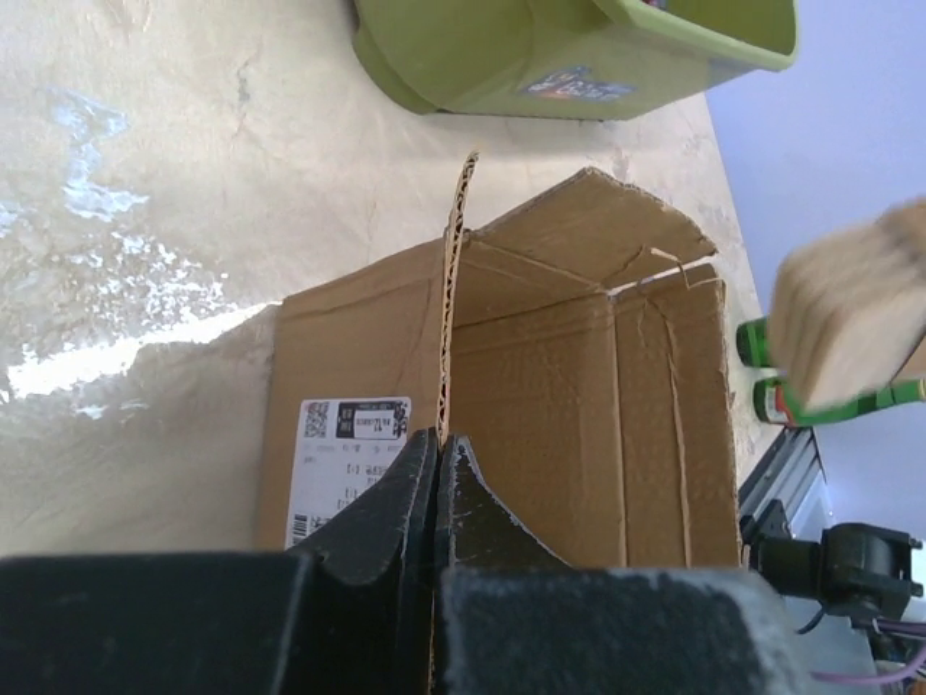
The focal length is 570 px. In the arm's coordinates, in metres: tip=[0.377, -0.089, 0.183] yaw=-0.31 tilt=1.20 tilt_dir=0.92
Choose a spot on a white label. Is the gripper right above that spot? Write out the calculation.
White label: pixel (349, 437)
Going straight down, the gripper lands at: (222, 462)
Offset right in the image ≈ 0.010 m
Offset up in the image ≈ 0.006 m
Image right, in the arm's axes = (cos(yaw), sin(yaw)) = (cos(-0.31), sin(-0.31)) = (0.952, -0.305)
Image up, in the arm's axes = (-sin(yaw), cos(yaw)) = (0.305, 0.952)
Move = offset right × image right + offset up × image up = 0.010 × (0.952, -0.305) + 0.006 × (0.305, 0.952) = (0.011, 0.003) m
New position = tip + move = (0.377, -0.089) + (0.011, 0.003) = (0.388, -0.086) m
Distance to move = √(0.011² + 0.003²) = 0.011 m
Lined up (within 0.02 m)? 0.011 < 0.02, so yes
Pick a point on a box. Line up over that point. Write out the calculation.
Box: pixel (580, 325)
Going straight down, the gripper lands at: (222, 462)
Offset right in the image ≈ 0.127 m
Offset up in the image ≈ 0.067 m
Image right, in the arm's axes = (cos(yaw), sin(yaw)) = (cos(-0.31), sin(-0.31)) = (0.952, -0.305)
Image up, in the arm's axes = (-sin(yaw), cos(yaw)) = (0.305, 0.952)
Move = offset right × image right + offset up × image up = 0.127 × (0.952, -0.305) + 0.067 × (0.305, 0.952) = (0.141, 0.025) m
New position = tip + move = (0.377, -0.089) + (0.141, 0.025) = (0.518, -0.064) m
Distance to move = √(0.141² + 0.025²) = 0.143 m
Lined up already (within 0.02 m)? 0.143 ≥ 0.02, so no
